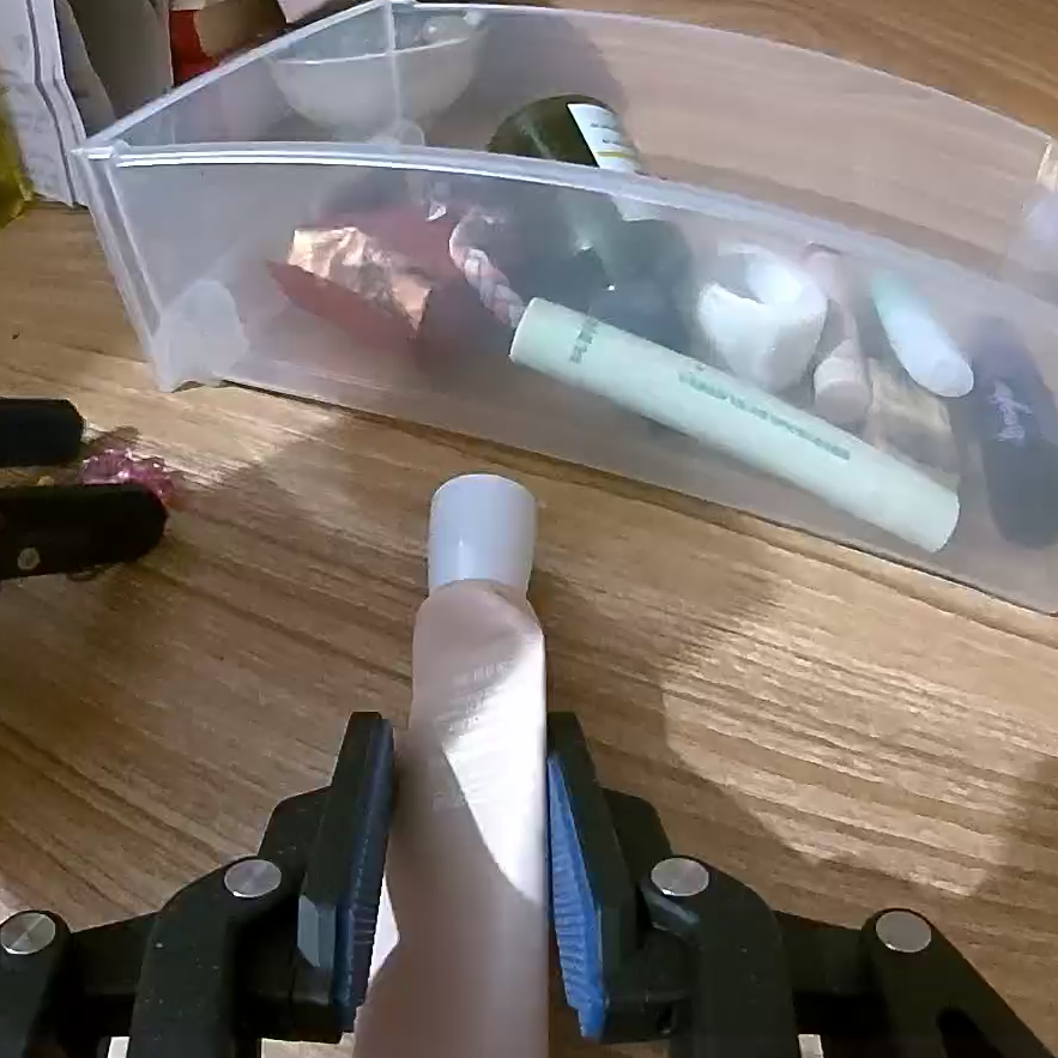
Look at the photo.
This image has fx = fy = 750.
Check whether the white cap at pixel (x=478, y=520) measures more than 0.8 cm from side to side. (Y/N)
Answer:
Y
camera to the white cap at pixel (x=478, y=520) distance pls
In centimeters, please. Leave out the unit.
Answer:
13.4
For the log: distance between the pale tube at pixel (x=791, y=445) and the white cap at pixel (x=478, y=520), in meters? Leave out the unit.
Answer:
0.067
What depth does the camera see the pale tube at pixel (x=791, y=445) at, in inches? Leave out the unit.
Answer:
5.5
